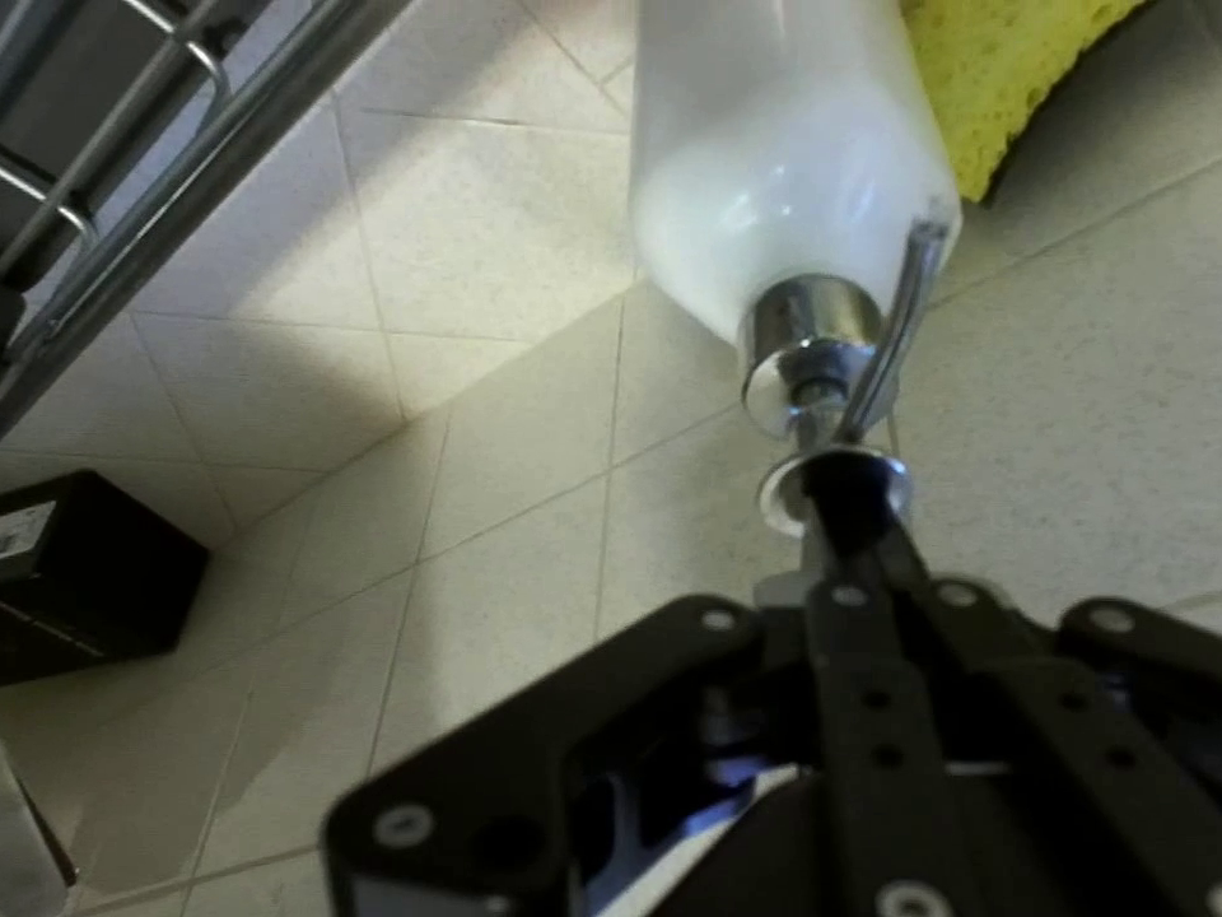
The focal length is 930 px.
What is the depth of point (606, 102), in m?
0.321
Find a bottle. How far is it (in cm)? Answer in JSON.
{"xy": [787, 164], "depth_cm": 18.5}
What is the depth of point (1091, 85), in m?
0.270
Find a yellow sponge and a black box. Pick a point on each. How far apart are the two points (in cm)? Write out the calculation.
Yellow sponge: pixel (1003, 75), depth ≈ 24.1 cm
Black box: pixel (70, 578), depth ≈ 47.3 cm
Difference in the image plane ≈ 42.1 cm
Depth difference = 47.3 - 24.1 = 23.2 cm
Total distance = sqrt(difference in the image plane^2 + depth difference^2) = sqrt(42.1^2 + 23.2^2) = 48.1 cm
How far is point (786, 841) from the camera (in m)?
0.086
